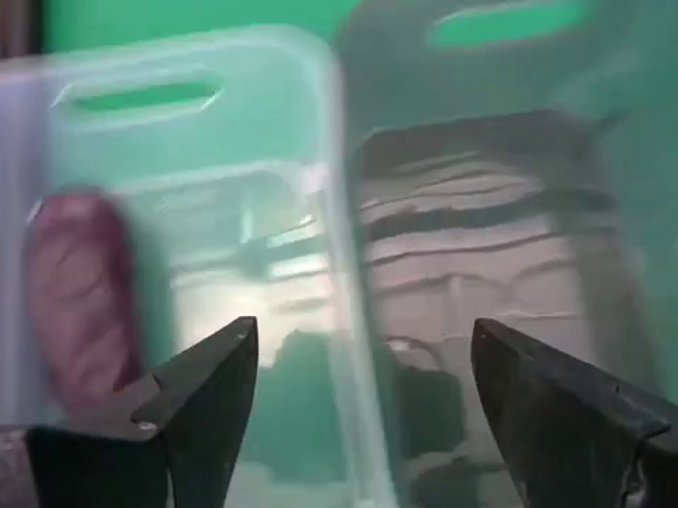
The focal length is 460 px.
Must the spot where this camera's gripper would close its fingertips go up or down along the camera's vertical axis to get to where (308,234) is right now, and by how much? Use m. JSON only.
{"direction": "up", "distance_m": 0.029}

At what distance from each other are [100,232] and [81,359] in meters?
0.056

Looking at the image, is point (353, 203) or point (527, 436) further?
point (353, 203)

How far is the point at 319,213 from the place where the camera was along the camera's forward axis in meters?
0.220

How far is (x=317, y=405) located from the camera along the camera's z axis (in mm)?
202

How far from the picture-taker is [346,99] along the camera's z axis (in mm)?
232

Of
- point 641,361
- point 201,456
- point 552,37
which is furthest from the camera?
point 552,37

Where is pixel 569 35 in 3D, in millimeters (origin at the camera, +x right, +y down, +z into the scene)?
(119, -113, 245)

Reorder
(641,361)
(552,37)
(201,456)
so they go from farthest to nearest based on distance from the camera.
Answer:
(552,37) > (641,361) > (201,456)

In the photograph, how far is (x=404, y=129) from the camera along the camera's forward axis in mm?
230

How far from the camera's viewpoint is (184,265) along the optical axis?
21.2 cm

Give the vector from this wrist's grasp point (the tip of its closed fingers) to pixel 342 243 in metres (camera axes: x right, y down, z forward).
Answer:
(-0.002, -0.025, 0.107)

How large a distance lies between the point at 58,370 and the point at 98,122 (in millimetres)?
123

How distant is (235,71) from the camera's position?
233 mm

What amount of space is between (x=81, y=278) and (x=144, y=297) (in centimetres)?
2.9

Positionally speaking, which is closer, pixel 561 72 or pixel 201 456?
pixel 201 456

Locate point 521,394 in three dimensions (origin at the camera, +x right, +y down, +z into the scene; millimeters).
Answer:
(32, 25, 82)

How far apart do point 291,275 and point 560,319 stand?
0.124m

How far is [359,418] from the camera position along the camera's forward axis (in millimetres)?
201

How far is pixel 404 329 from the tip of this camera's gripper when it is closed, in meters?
0.105

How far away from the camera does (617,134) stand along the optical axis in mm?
234

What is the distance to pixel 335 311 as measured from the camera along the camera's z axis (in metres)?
0.211

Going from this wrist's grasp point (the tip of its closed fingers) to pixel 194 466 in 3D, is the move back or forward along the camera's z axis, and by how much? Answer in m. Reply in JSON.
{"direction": "back", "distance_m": 0.040}

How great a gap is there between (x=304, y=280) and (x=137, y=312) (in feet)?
0.254

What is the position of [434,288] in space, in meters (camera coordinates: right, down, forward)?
(0.043, 0.016, 0.214)

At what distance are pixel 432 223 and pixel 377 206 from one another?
0.089ft
